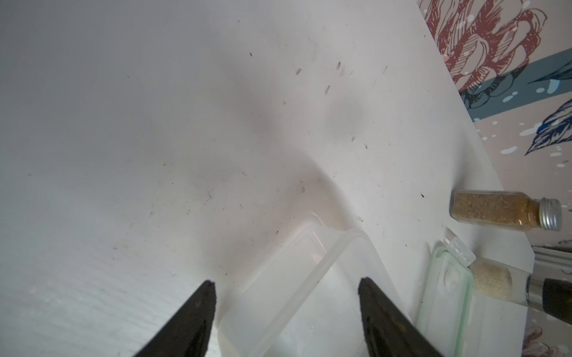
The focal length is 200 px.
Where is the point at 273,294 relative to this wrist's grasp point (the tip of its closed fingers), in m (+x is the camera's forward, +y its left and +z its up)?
(0.093, 0.011, -0.056)

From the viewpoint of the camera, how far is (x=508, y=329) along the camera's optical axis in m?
0.497

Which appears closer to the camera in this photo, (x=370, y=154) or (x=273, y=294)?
(x=273, y=294)

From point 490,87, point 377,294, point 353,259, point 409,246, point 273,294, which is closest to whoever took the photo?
point 377,294

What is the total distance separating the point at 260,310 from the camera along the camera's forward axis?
182 millimetres

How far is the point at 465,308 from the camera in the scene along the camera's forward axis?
0.379 meters

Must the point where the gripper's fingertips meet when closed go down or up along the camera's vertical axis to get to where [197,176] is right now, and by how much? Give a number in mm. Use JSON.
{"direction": "up", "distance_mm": 49}

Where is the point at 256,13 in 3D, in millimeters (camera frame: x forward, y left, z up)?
(188, 27, 141)

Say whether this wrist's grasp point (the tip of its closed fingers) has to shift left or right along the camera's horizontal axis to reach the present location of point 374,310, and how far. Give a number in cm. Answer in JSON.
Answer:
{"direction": "right", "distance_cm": 3.5}

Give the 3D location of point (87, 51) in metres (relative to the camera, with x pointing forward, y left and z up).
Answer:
(0.130, 0.128, 0.075)

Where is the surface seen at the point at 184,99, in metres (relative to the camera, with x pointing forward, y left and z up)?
(0.157, 0.078, 0.055)

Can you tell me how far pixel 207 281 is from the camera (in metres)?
0.093

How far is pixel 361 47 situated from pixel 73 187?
313 mm

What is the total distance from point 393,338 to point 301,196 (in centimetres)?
14.5

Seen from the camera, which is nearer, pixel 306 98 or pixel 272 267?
pixel 272 267

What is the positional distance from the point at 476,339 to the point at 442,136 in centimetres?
39.6

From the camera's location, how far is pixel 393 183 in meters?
0.284

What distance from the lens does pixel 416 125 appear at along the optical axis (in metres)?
0.318

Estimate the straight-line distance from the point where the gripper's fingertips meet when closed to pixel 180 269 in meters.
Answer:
0.099

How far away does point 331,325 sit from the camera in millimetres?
222

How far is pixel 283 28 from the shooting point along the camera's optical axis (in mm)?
202

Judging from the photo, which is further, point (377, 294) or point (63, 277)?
point (63, 277)

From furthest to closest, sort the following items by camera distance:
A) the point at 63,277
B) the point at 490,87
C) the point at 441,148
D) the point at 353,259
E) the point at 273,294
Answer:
the point at 490,87 > the point at 441,148 > the point at 353,259 > the point at 273,294 > the point at 63,277

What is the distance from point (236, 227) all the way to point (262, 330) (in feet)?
0.305

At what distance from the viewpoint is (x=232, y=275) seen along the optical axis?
171 mm

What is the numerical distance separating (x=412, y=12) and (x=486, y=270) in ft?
1.462

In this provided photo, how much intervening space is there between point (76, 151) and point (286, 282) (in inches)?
7.38
